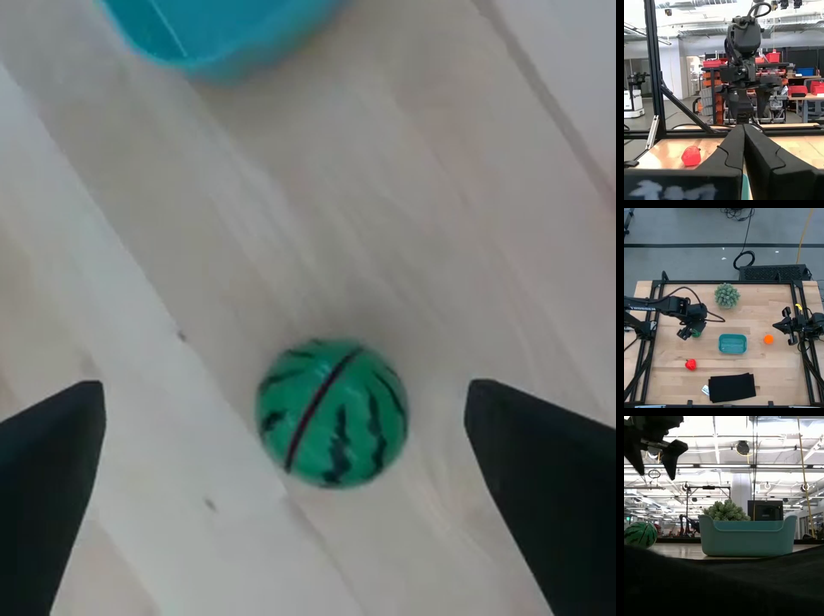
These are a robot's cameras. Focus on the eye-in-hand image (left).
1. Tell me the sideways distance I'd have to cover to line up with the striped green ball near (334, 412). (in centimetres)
right by 2.3 cm
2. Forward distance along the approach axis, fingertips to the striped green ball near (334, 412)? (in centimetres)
approx. 7.7 cm
